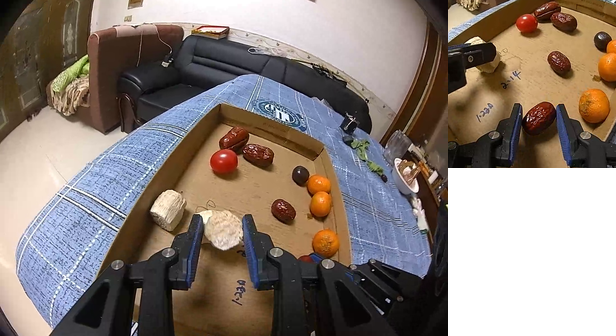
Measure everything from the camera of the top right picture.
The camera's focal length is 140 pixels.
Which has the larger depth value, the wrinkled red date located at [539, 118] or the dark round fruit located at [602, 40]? Farther: the dark round fruit
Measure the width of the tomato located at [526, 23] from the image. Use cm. About 3.2 cm.
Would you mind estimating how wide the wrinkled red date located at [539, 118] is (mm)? It measures about 21 mm.
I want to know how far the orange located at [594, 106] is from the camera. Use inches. It's roughly 4.4 in from the lens.
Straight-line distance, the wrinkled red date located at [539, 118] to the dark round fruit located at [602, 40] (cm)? 13.9 cm or so.
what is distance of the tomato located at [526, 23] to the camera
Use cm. Maybe 20.4 cm.
